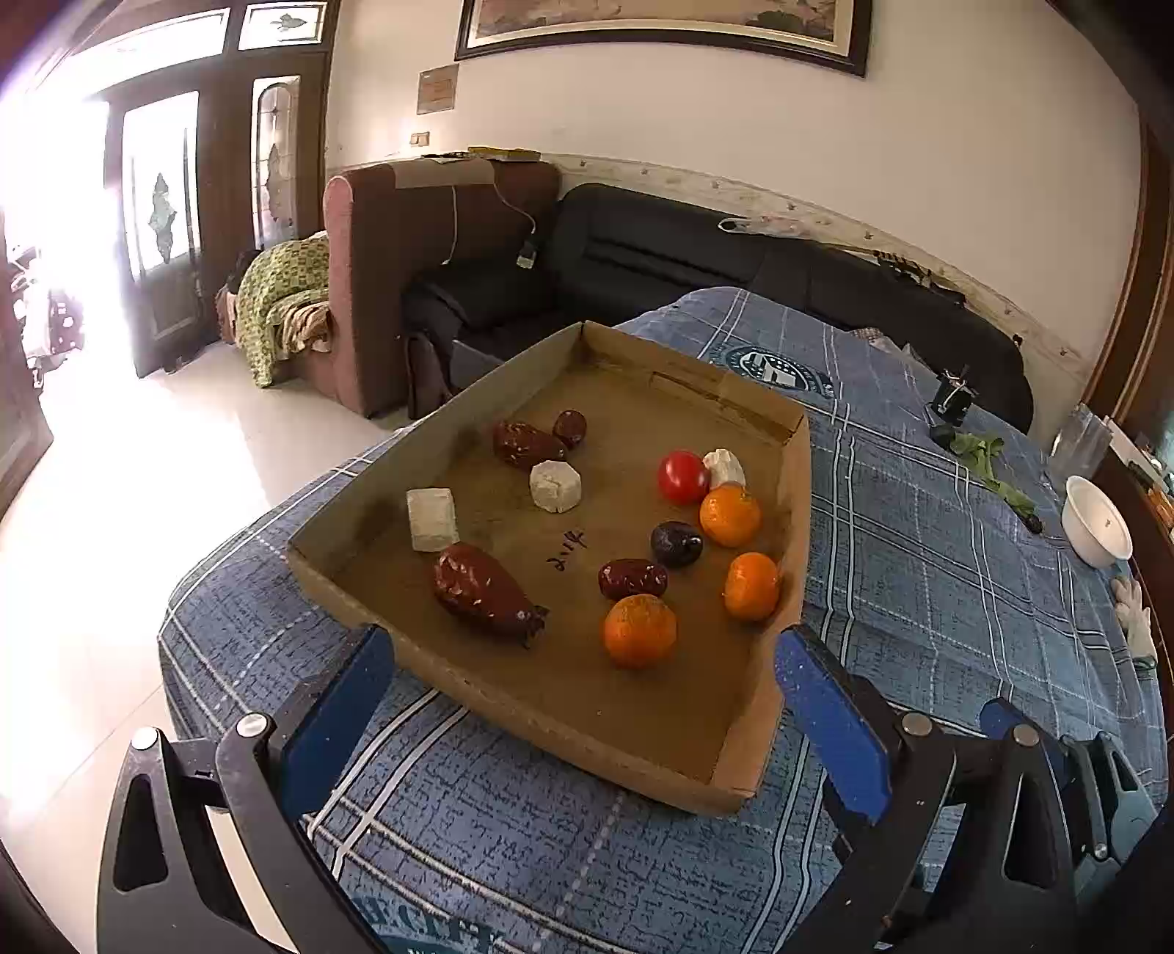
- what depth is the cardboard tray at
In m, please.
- 0.166 m
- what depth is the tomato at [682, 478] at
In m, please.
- 0.254 m
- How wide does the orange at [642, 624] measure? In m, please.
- 0.030 m
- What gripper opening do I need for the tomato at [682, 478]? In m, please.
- 0.030 m
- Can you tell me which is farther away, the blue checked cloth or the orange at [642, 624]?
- the orange
